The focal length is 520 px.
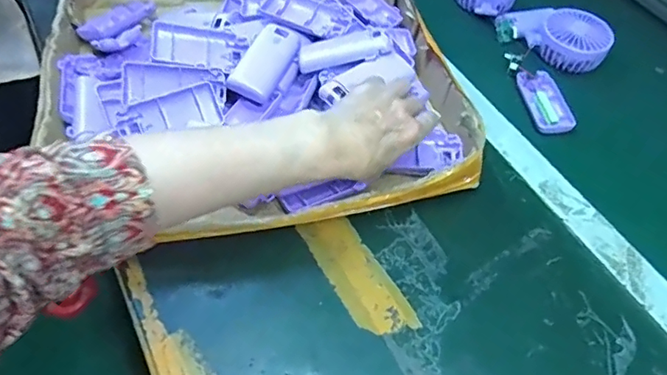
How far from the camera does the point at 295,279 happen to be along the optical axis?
1.525 feet

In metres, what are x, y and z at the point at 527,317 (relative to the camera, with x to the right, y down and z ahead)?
(0.172, 0.115, 0.456)

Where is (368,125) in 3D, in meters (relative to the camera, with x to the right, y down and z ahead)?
(0.027, -0.048, 0.408)

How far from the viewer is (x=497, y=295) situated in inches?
18.40

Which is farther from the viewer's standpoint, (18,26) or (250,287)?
(18,26)

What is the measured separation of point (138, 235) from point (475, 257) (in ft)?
1.00

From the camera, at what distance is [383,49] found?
51.6 centimetres

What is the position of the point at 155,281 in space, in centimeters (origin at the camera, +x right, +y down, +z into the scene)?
(-15.3, 8.0, 45.3)

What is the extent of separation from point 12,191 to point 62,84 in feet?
1.00

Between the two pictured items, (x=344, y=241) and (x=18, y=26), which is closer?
(x=344, y=241)

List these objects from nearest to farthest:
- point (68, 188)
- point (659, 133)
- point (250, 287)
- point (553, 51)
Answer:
point (68, 188), point (250, 287), point (659, 133), point (553, 51)

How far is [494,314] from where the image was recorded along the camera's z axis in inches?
18.00

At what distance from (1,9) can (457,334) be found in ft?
2.94

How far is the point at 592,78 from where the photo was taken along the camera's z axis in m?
0.67

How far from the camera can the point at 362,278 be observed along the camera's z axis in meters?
0.47

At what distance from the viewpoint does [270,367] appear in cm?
41.5

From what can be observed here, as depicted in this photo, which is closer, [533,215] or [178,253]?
[178,253]

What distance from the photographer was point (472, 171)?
497mm

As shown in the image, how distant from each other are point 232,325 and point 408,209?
0.661 feet

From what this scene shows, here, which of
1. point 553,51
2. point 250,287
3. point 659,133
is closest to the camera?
point 250,287

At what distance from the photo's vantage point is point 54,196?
27.8 cm

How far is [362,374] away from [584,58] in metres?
0.50

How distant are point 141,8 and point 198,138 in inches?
15.21
